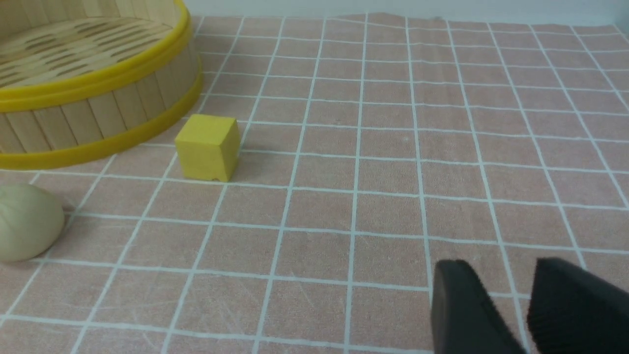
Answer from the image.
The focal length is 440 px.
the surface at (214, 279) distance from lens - 11 inches
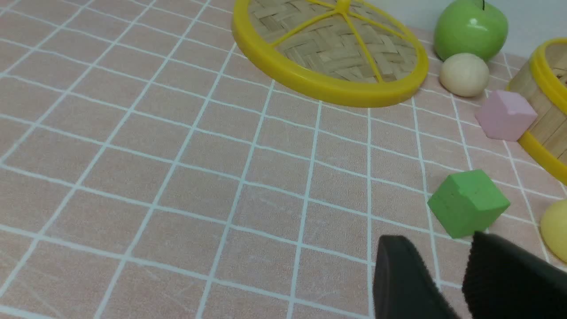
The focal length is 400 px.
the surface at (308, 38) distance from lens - 15 inches
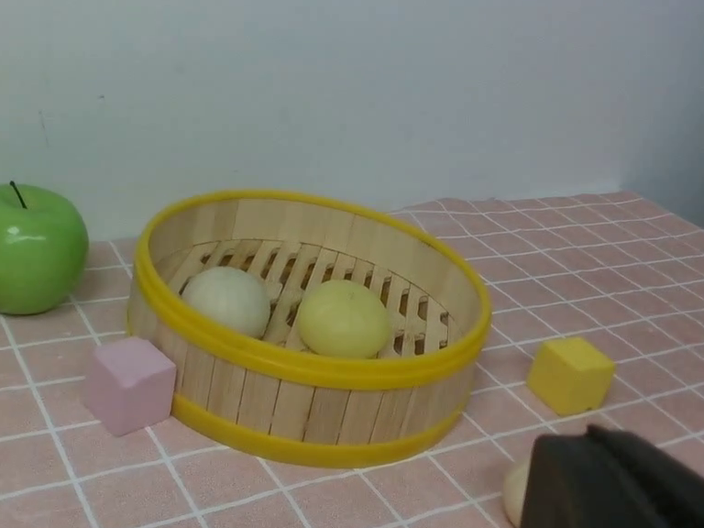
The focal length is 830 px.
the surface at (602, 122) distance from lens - 37 inches
